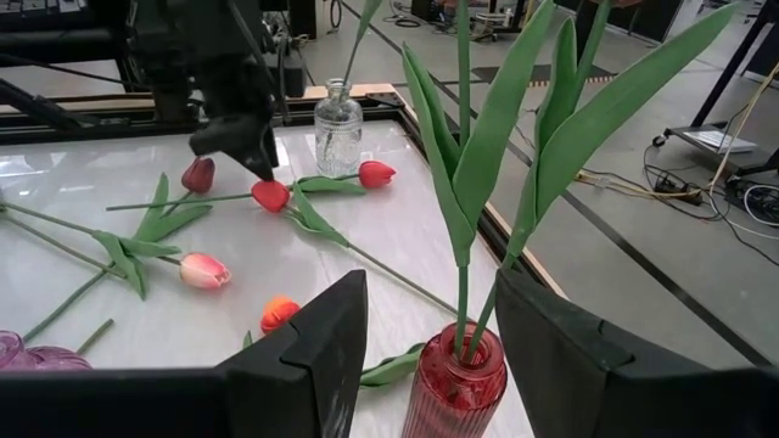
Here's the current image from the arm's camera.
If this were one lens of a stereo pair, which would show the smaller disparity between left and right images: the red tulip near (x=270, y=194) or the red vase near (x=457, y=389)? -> the red tulip
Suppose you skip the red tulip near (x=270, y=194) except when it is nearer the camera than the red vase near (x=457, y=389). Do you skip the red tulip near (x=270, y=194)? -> yes
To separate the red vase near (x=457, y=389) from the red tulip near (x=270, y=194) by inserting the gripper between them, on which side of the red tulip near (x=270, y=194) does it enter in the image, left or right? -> right
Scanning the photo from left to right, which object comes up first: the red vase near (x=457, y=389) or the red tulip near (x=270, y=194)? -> the red tulip
